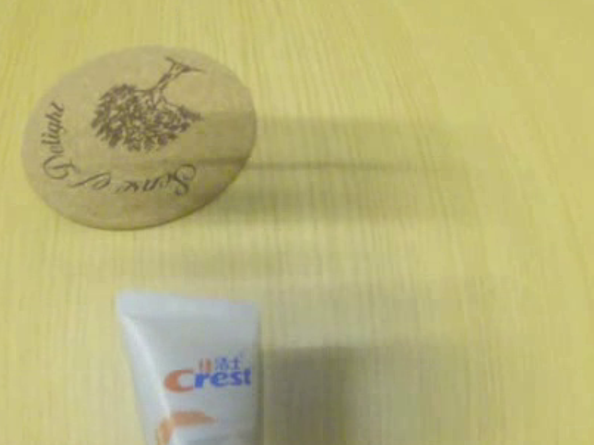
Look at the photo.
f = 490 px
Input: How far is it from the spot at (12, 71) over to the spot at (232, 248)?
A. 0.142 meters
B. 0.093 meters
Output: A
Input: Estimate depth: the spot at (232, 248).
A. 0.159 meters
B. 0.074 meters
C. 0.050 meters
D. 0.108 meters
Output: A
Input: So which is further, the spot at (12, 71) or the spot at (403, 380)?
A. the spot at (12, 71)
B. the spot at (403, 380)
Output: A
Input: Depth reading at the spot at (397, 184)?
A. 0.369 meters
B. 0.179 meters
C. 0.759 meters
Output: B
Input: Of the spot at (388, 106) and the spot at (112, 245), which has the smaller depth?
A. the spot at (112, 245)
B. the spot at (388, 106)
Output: A
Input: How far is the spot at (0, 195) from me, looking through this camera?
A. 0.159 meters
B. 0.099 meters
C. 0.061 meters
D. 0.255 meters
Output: A
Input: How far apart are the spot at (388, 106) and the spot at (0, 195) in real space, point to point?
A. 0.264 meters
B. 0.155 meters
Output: B
